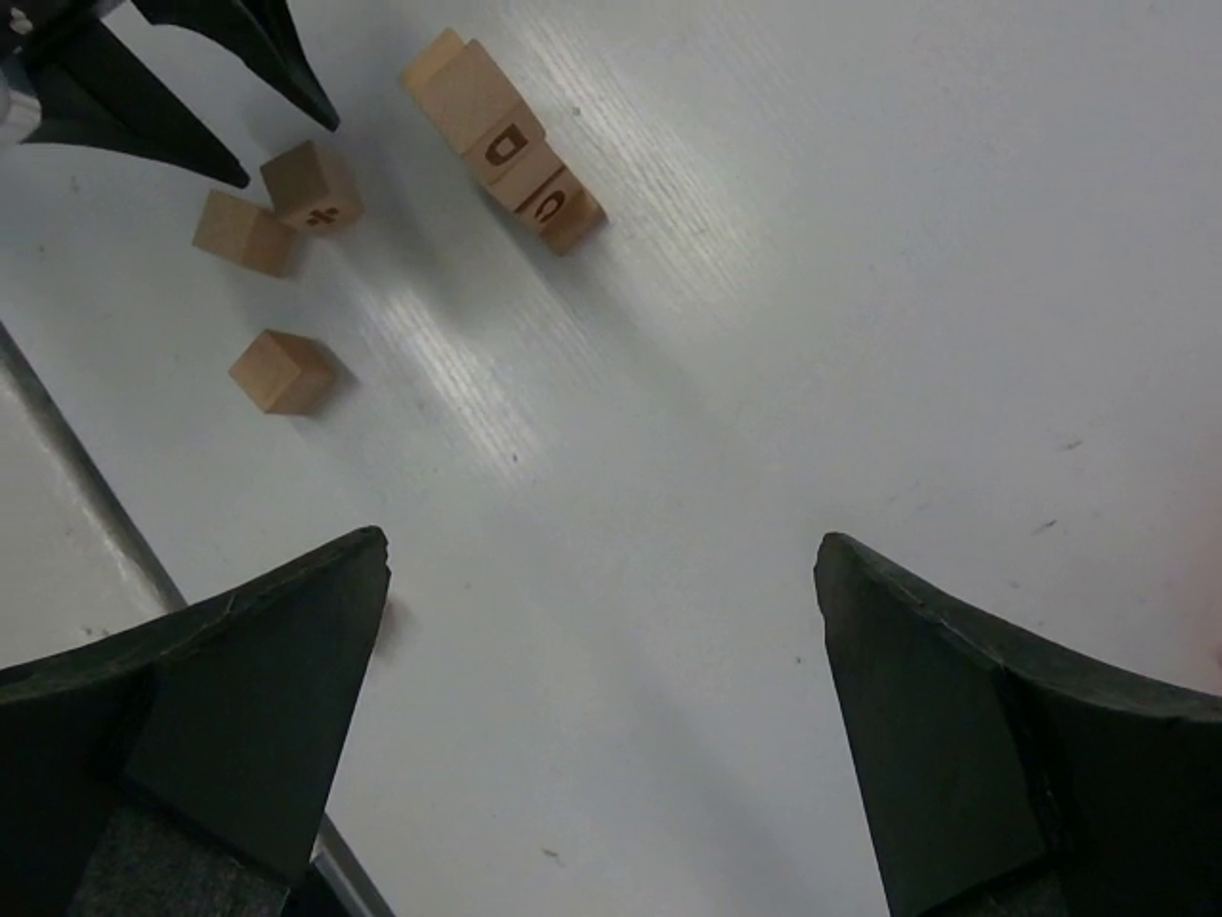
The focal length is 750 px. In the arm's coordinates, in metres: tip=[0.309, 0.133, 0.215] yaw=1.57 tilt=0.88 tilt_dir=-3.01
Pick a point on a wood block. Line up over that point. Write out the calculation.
Wood block: at (281, 371)
Going straight down, the gripper lands at: (694, 491)
Error right in the image ≈ -0.192 m
Error up in the image ≈ 0.057 m
Image right, in the arm's axes = (cos(yaw), sin(yaw)) = (cos(1.57), sin(1.57)) = (0.001, 1.000)
Image up, in the arm's axes = (-sin(yaw), cos(yaw)) = (-1.000, 0.001)
Move = error right × image right + error up × image up = -0.192 × (0.001, 1.000) + 0.057 × (-1.000, 0.001) = (-0.057, -0.192) m
Target = tip + move = (0.309, 0.133) + (-0.057, -0.192) = (0.252, -0.059) m
Length of the move = √((-0.057)² + (-0.192)²) = 0.200 m
Lined up before the move (within 0.02 m)? 0.200 ≥ 0.02, so no
